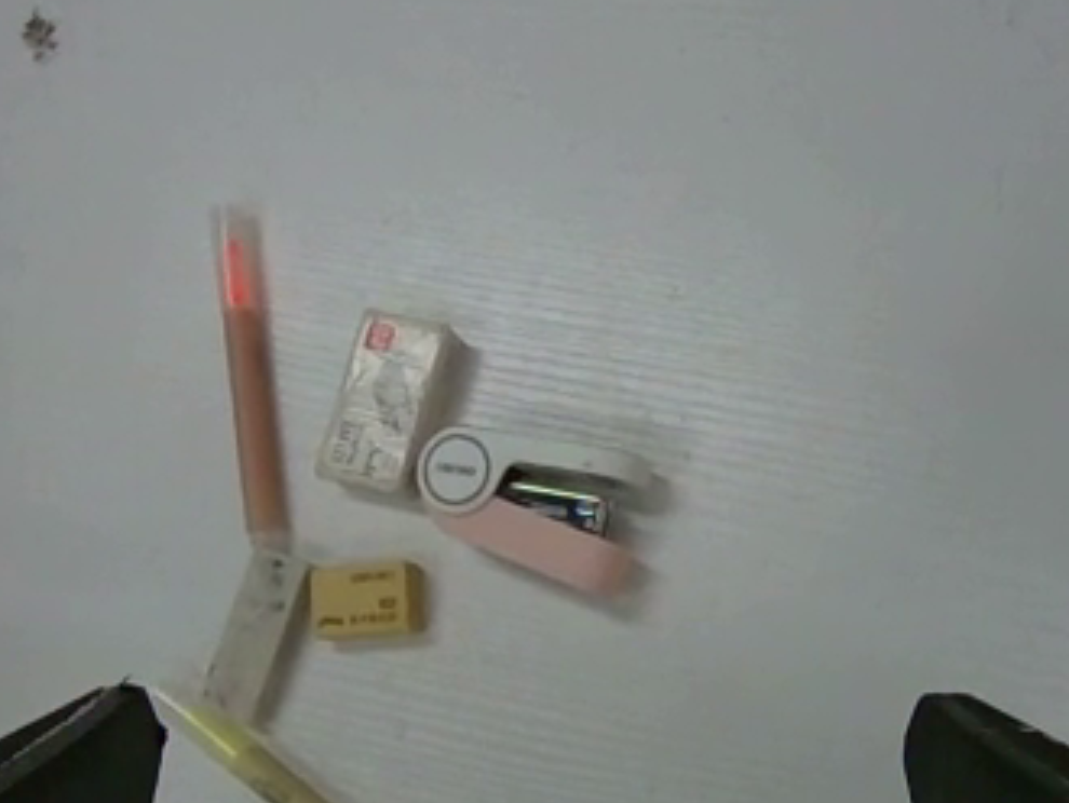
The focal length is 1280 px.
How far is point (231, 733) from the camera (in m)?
0.401
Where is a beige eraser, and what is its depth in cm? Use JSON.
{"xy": [374, 600], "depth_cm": 38.6}
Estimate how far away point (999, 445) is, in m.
0.347
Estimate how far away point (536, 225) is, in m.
0.401
